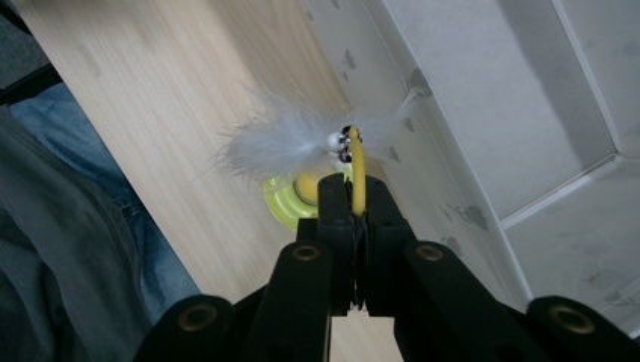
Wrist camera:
Question: the surface at (402, 89) vs the surface at (381, 86), which is further away
(A) the surface at (402, 89)
(B) the surface at (381, 86)
Answer: B

Question: the depth at the surface at (349, 320)?
(A) 719 mm
(B) 1265 mm
(C) 233 mm
(D) 409 mm
Answer: D

Question: Can you tell how far the surface at (462, 85) is from the camera?
(A) 388 mm
(B) 688 mm
(C) 1221 mm
Answer: A

